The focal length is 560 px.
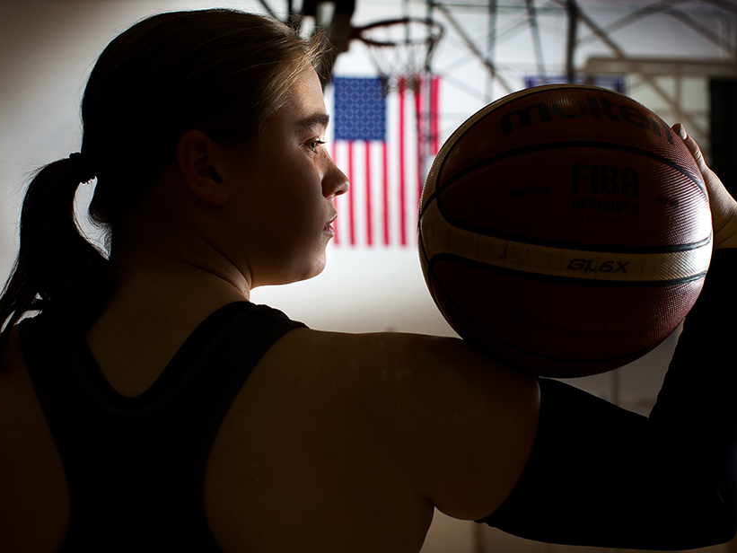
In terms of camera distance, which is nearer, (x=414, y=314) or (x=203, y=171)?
(x=203, y=171)

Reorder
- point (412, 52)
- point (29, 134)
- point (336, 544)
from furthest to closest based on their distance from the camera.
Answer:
point (412, 52)
point (29, 134)
point (336, 544)

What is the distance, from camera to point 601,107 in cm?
64

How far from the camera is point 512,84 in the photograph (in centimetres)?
441

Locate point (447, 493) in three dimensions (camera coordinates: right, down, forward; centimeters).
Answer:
(8, 21, 54)

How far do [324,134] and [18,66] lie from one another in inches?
125

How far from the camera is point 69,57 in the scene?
131 inches

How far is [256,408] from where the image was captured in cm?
52

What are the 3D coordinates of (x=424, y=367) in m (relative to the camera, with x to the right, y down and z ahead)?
(0.05, 0.09, 0.55)

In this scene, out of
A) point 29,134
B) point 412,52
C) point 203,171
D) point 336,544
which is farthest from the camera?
point 412,52

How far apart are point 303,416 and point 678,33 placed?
5.17m

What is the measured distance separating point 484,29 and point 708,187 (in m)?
4.19

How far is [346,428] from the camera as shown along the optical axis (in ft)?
1.71

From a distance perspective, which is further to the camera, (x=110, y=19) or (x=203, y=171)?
(x=110, y=19)

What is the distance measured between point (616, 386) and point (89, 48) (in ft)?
13.8

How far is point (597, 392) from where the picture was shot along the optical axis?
4184 millimetres

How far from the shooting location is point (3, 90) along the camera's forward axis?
9.96ft

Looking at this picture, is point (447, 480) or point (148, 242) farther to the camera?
point (148, 242)

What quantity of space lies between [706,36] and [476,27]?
1880mm

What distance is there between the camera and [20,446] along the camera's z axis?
1.80ft

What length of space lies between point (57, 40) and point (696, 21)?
4.68 metres

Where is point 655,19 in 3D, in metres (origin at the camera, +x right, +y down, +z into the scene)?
(2.34, -2.09, 4.48)

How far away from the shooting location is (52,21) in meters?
3.31
